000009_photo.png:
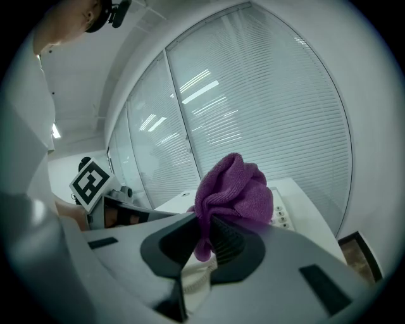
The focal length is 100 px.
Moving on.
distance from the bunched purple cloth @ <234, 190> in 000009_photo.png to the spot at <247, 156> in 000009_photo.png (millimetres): 547
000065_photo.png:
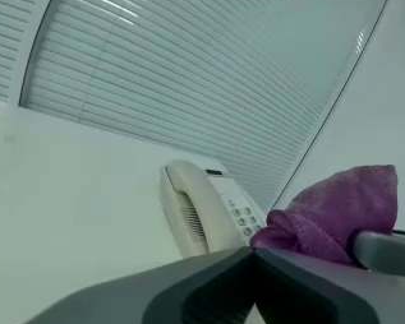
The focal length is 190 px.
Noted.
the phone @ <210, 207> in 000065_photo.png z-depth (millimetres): 249
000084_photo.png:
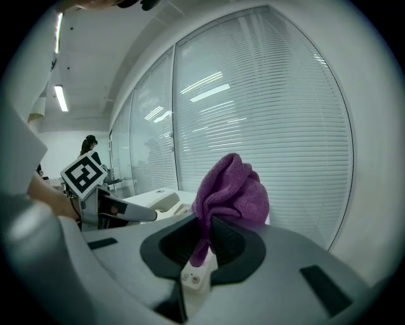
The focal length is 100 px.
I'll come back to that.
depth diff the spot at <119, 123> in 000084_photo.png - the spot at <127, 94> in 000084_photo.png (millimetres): 361
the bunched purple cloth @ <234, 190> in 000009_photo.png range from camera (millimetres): 85
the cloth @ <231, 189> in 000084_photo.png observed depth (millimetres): 89
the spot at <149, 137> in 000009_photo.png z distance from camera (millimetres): 1022
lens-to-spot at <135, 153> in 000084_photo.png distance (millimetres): 1231
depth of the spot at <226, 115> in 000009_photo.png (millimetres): 576
